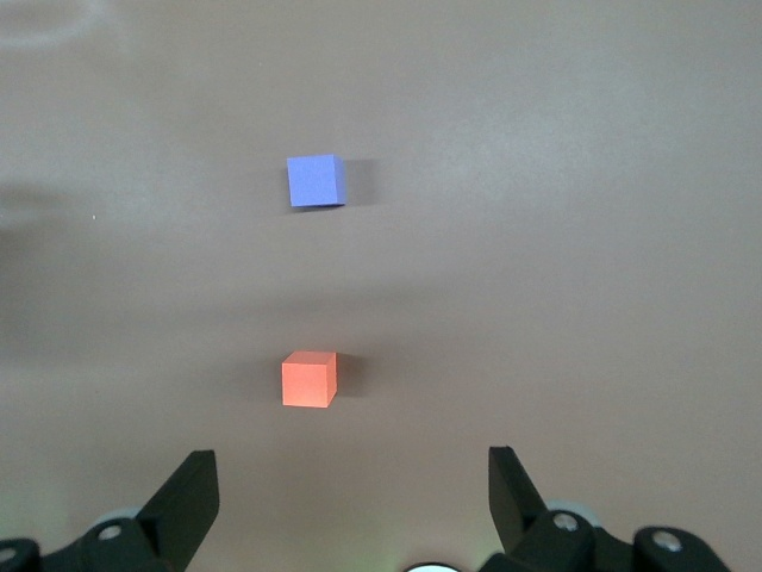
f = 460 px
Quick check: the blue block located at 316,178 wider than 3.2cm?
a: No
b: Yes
b: Yes
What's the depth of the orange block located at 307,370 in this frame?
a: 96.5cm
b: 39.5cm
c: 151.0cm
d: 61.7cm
d: 61.7cm
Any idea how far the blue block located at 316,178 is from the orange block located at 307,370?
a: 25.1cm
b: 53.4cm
a: 25.1cm
